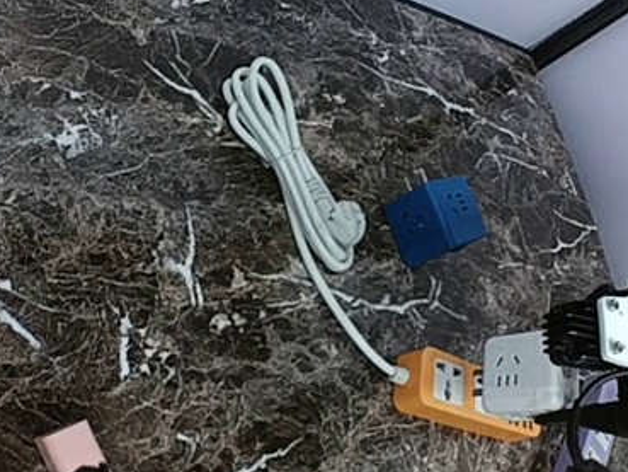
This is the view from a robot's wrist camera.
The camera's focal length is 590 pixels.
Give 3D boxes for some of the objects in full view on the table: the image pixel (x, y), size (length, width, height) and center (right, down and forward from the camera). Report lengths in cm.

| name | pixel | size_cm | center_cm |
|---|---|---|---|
| white coiled cable | [261, 104] | [27.3, 4.5, 3.9] | [0.3, -0.8, 44.4] |

